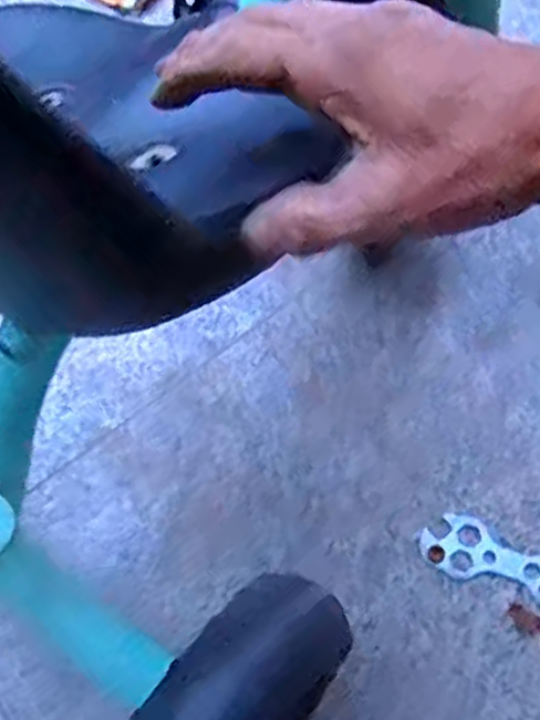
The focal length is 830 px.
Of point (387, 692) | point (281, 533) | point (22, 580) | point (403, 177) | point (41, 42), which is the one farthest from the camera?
point (281, 533)

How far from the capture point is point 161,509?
2.011 ft

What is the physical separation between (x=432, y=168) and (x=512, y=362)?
0.425 metres

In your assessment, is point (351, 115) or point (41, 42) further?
point (41, 42)

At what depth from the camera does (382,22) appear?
0.273 meters

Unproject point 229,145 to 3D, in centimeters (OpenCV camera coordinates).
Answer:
(-1.9, -10.0, 39.4)

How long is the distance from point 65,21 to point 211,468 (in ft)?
1.063

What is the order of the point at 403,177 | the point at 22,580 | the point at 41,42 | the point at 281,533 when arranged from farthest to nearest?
the point at 281,533 > the point at 22,580 > the point at 41,42 > the point at 403,177

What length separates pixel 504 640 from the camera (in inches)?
22.16

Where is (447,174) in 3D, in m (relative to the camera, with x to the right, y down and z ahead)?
(0.055, -0.058, 0.261)

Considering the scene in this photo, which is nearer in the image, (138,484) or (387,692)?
(387,692)

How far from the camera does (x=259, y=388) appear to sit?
656 mm

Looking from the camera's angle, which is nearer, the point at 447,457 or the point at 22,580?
the point at 22,580

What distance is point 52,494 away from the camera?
0.621 metres

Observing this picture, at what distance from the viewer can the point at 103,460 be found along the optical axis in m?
0.637

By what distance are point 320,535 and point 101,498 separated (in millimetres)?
167

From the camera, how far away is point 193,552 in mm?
593

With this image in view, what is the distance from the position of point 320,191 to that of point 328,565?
0.372 meters

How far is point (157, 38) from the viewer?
0.444 m

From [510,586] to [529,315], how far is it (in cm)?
22.0

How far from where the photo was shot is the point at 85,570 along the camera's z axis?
0.584 meters

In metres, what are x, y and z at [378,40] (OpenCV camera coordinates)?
(0.035, -0.101, 0.269)

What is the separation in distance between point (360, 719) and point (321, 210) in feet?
1.273
